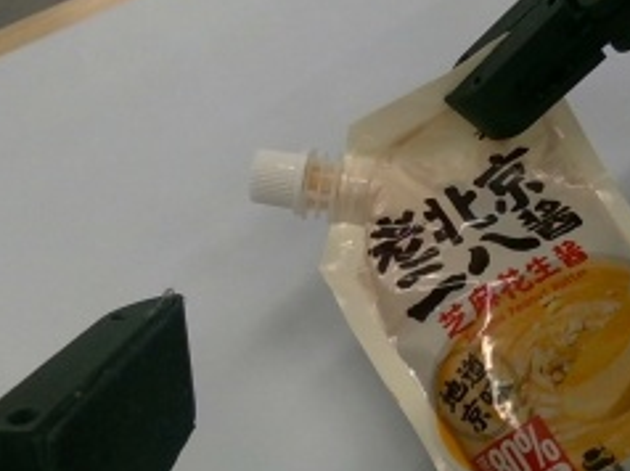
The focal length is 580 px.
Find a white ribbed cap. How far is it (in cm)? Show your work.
Location: (276, 165)
Edge pixels: (275, 204), (282, 152)
Apparent span = √((282 - 275)² + (204 - 152)²) = 52 px
Real span ≈ 1.6 cm
Depth = focal length · real span / apparent span = 580 · 1.6 / 52 = 17.8 cm
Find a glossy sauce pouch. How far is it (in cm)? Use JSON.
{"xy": [522, 310], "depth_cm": 16.0}
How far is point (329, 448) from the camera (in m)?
0.178
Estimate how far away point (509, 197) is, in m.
0.172
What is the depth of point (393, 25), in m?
0.338
